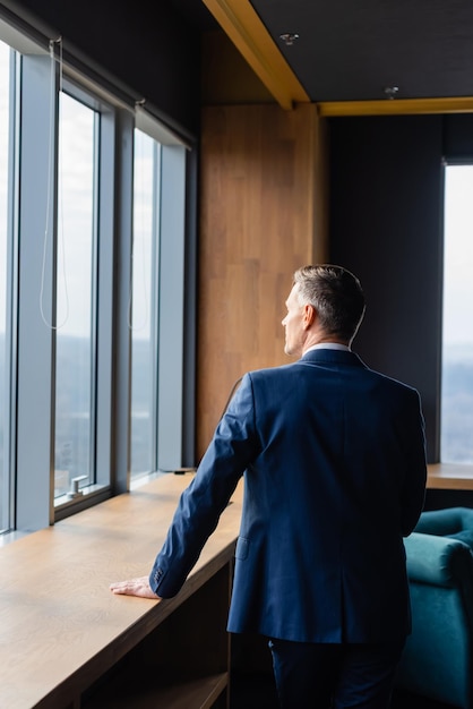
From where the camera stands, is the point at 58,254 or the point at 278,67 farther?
the point at 278,67

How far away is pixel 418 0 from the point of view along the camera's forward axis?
11.1 feet

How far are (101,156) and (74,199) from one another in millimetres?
349

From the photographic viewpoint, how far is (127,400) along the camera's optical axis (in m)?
3.98

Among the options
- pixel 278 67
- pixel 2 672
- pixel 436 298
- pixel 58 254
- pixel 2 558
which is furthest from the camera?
pixel 436 298

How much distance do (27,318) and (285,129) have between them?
6.93 ft

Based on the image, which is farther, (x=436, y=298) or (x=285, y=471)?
(x=436, y=298)

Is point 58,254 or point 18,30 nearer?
point 18,30

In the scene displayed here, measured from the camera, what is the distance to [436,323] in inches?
221

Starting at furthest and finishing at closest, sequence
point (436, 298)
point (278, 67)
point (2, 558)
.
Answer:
point (436, 298)
point (278, 67)
point (2, 558)

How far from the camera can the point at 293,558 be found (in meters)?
2.05

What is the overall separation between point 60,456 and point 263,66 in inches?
76.3

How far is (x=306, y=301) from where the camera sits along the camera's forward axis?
211 centimetres

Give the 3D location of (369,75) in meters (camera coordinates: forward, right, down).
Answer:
(4.34, 0.62, -1.29)

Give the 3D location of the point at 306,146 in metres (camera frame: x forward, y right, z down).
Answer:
(4.82, 0.36, -1.07)

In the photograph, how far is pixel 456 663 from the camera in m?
3.63

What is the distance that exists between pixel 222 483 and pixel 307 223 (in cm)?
291

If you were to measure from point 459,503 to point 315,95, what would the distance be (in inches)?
98.2

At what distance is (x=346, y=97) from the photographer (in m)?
4.75

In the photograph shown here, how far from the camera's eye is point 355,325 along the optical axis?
2.13 metres

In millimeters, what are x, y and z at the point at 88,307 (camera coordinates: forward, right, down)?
(3916, -618, -196)

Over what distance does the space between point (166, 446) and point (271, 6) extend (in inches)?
91.8

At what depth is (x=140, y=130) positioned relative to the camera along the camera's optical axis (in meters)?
4.52
